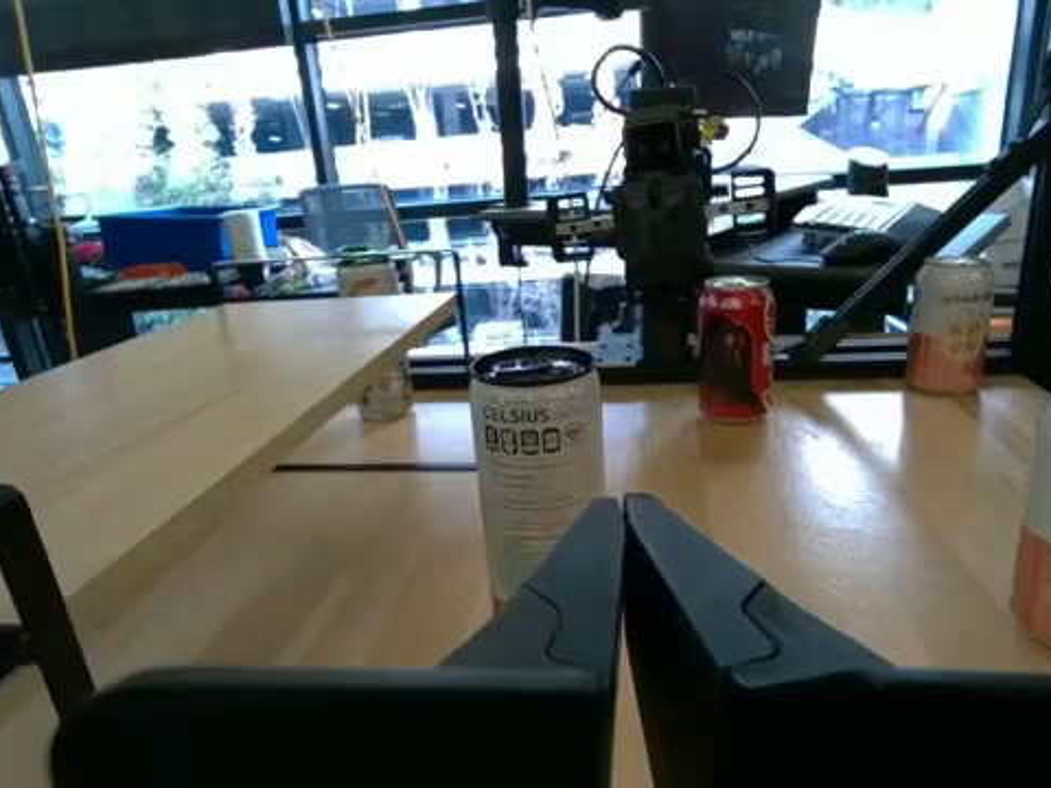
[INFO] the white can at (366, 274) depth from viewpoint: 66.1 cm
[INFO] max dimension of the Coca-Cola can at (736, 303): 12.4 cm
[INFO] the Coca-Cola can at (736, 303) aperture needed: 6.1 cm
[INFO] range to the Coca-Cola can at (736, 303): 59.1 cm
